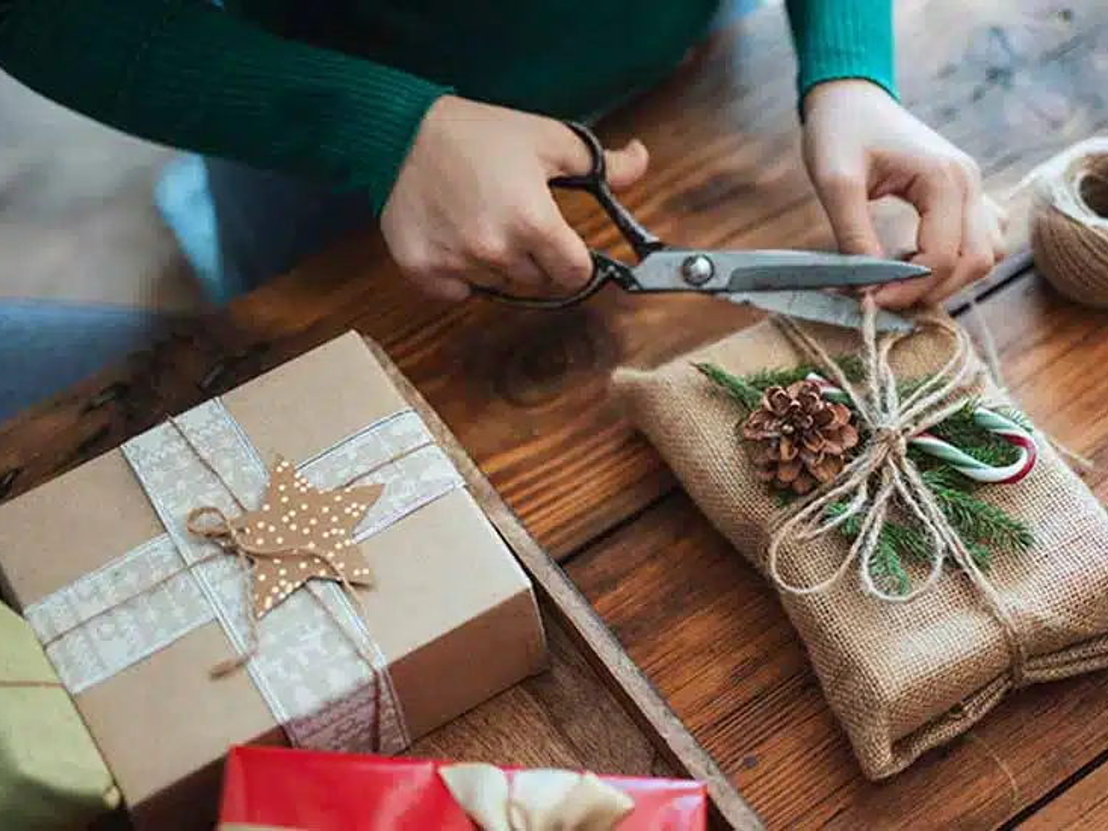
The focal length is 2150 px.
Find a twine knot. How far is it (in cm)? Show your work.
Position in the image: (891, 470)
Endpoints: (869, 296), (898, 602)
Apparent size = sqrt((898 - 869)^2 + (602 - 296)^2) = 307 px
True size ≈ 13.3 cm
Depth = focal length * true size / apparent size = 2150 * 13.3 / 307 = 93.1 cm
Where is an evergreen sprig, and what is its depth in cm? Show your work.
Position in the image: (937, 479)
Endpoints: (699, 363), (1028, 549)
Apparent size = sqrt((1028 - 699)^2 + (549 - 363)^2) = 378 px
True size ≈ 16.3 cm
Depth = focal length * true size / apparent size = 2150 * 16.3 / 378 = 92.7 cm
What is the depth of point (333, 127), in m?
1.020
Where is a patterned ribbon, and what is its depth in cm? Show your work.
Position in the image: (216, 588)
Endpoints: (24, 611), (460, 487)
Apparent size = sqrt((460 - 24)^2 + (611 - 487)^2) = 453 px
True size ≈ 18.5 cm
Depth = focal length * true size / apparent size = 2150 * 18.5 / 453 = 87.8 cm
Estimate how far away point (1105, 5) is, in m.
1.150
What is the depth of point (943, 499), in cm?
93.0
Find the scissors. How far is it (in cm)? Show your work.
Position in the image: (723, 268)
Endpoints: (475, 289), (910, 325)
Apparent size = sqrt((910 - 475)^2 + (325 - 289)^2) = 436 px
True size ≈ 20.4 cm
Depth = focal length * true size / apparent size = 2150 * 20.4 / 436 = 100.6 cm
